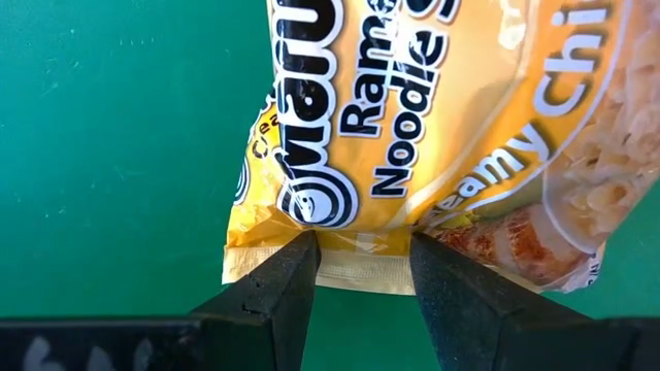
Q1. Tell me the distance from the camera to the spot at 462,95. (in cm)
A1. ~6.9 cm

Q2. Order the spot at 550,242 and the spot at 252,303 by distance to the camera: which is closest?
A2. the spot at 252,303

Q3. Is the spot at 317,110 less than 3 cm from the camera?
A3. no

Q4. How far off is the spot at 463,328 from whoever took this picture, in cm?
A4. ~7.1 cm

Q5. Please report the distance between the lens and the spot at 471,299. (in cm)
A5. ~6.7 cm

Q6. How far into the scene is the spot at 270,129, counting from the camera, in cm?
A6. ~8.9 cm

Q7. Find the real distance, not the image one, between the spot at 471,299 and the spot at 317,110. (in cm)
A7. ~5.0 cm

